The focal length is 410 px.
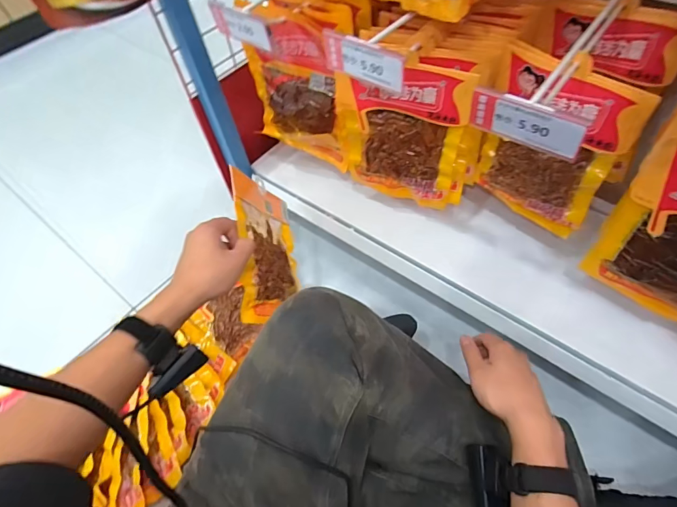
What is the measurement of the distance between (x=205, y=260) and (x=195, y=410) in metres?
0.269

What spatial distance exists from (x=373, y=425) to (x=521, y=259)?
34.3cm

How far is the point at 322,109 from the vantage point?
64.2 centimetres

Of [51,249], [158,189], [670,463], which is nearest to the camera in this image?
[670,463]

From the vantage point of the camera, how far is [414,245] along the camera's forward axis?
0.687 m

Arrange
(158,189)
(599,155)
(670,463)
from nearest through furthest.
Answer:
(599,155)
(670,463)
(158,189)

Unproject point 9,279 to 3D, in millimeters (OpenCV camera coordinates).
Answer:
(-840, 67, 1087)

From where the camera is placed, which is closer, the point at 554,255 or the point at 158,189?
the point at 554,255

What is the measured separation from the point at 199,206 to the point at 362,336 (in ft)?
3.235

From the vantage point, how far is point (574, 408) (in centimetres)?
63.0

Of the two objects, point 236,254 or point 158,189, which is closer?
point 236,254

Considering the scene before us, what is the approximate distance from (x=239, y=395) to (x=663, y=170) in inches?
19.80

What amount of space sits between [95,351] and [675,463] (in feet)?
2.553

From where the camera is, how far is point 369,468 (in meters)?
0.502

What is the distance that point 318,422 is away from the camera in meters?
0.439

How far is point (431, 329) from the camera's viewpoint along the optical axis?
0.710m

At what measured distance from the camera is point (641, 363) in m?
0.551

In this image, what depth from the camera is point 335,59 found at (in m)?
0.439

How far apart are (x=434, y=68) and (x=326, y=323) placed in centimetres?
32.8

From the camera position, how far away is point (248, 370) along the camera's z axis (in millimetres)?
474

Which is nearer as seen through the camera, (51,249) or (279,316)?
(279,316)

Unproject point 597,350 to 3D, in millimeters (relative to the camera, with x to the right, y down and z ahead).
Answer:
(375, 140, 571)

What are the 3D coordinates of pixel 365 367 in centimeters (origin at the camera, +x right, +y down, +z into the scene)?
(3.1, 12.9, 45.9)
